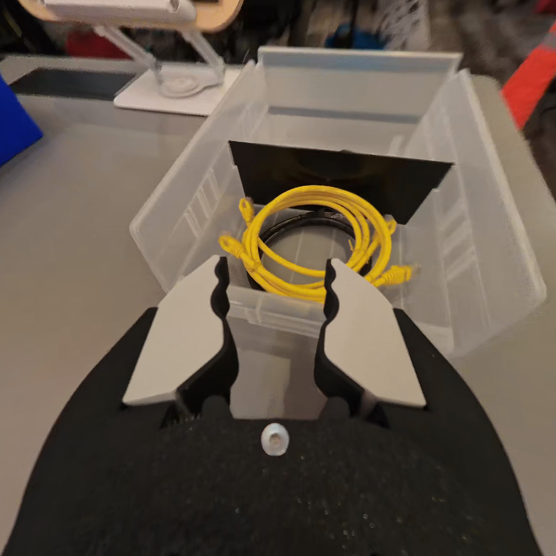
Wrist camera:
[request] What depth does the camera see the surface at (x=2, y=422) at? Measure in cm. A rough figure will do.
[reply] ~18 cm
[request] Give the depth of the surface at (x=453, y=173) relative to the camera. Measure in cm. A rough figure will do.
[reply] ~19 cm
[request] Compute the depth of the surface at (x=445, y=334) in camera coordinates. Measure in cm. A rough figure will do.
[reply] ~15 cm
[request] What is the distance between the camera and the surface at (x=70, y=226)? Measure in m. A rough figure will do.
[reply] ~0.28 m
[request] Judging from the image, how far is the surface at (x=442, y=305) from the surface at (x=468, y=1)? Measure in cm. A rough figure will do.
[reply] ~471 cm
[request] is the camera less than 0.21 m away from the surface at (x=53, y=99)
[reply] no
